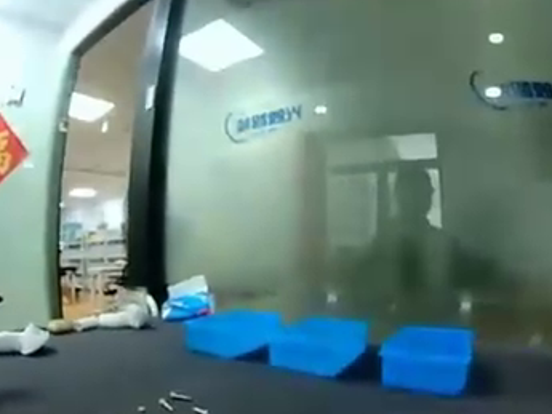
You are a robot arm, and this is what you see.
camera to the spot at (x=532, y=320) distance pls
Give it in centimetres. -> From the lens, the spot at (x=532, y=320) is about 49.2 cm away.
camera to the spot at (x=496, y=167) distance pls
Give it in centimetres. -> From the lens, the spot at (x=496, y=167) is about 57.1 cm away.
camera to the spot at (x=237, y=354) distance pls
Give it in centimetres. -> From the lens, the spot at (x=237, y=354) is about 51.4 cm away.
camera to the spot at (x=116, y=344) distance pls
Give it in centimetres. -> From the lens, the spot at (x=116, y=344) is about 56.6 cm away.
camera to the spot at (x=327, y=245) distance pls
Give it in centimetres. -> From the lens, the spot at (x=327, y=245) is about 75.3 cm away.
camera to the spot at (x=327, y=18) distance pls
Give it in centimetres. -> From the lens, the spot at (x=327, y=18) is about 81.6 cm away.
